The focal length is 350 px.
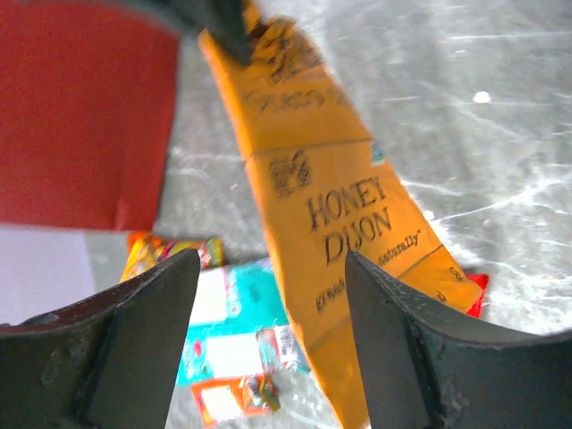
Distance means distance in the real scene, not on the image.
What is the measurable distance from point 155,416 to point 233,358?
30.3 cm

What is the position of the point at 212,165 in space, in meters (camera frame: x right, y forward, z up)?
(-0.092, 0.443, 0.065)

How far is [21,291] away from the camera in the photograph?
53.2 cm

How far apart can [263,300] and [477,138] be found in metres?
0.26

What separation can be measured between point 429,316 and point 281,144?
0.411 feet

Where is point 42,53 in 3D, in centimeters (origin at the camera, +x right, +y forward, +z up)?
(-22.3, 31.7, 15.0)

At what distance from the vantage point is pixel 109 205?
16.68 inches

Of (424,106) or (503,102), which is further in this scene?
(424,106)

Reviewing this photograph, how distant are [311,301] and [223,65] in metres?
0.13

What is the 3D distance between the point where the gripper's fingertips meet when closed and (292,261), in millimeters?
18

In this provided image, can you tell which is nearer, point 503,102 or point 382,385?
point 382,385

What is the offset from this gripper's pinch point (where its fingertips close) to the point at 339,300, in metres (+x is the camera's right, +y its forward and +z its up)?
(0.026, 0.026, -0.023)

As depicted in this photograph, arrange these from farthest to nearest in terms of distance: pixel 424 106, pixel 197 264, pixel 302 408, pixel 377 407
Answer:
pixel 302 408, pixel 424 106, pixel 197 264, pixel 377 407

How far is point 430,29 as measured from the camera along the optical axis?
0.30 metres

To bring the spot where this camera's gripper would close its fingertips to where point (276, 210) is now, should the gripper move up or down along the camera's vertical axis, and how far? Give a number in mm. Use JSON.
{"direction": "up", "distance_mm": 22}

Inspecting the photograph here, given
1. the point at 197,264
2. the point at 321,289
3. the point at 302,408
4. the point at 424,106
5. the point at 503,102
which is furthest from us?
the point at 302,408

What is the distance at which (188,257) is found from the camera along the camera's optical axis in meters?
0.13

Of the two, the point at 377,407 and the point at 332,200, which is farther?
the point at 332,200

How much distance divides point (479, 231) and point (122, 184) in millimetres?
392

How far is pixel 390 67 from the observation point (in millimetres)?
320

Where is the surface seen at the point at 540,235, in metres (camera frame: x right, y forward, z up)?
(0.203, 0.275, -0.015)

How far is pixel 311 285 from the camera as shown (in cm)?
16.9

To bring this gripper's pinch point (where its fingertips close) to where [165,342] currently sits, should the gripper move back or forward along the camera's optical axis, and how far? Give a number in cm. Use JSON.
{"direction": "back", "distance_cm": 4.0}

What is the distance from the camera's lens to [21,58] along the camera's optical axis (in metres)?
0.30

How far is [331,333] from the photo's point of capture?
166 mm

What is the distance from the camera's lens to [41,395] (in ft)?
0.19

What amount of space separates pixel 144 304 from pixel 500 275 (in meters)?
0.30
